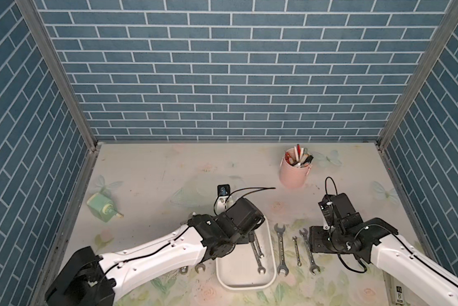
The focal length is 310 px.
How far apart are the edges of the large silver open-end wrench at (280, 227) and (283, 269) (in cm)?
13.3
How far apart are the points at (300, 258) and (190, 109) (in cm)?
65.2
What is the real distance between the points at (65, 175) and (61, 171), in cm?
2.6
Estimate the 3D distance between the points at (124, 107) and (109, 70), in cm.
14.8
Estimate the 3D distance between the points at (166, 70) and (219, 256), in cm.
67.7
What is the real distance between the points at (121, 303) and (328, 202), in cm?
61.8
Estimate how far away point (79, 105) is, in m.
1.114
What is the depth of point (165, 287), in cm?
87.1
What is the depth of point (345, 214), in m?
0.658
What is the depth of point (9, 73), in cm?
80.3
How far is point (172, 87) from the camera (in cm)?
106.9
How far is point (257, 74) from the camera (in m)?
1.027
